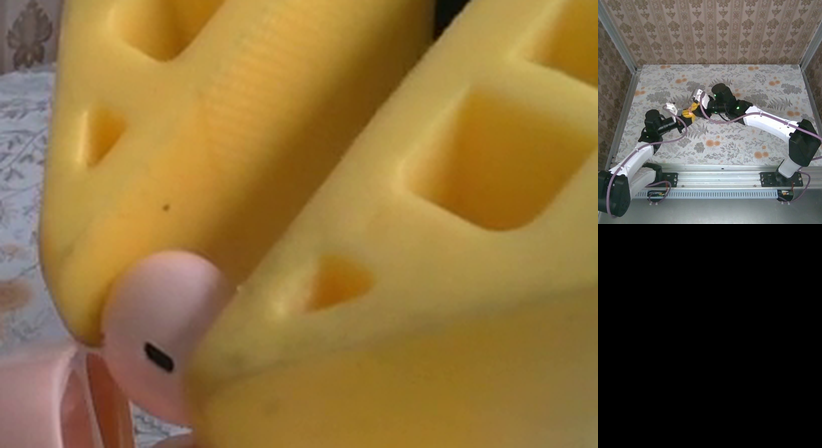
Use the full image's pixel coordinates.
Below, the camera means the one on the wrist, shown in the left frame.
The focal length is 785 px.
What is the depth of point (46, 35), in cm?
83.1
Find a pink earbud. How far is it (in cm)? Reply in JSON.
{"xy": [157, 332], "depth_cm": 6.7}
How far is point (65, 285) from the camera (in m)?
0.069
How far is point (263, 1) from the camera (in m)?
0.071
